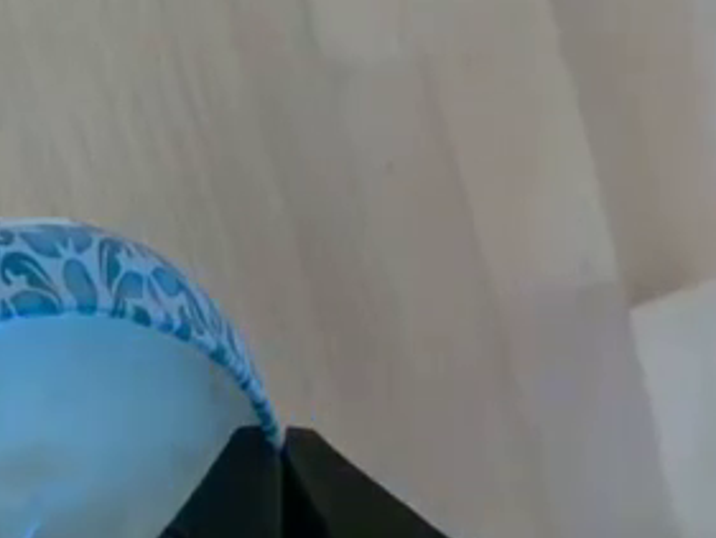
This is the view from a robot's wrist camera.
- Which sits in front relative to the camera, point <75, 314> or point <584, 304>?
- point <75, 314>
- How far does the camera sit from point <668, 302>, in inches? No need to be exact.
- about 13 in
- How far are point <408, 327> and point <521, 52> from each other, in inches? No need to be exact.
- about 4 in
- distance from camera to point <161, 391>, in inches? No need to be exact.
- about 4 in
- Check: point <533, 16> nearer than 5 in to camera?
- no
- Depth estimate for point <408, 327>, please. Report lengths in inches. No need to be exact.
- about 13 in
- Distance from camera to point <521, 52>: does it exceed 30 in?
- no
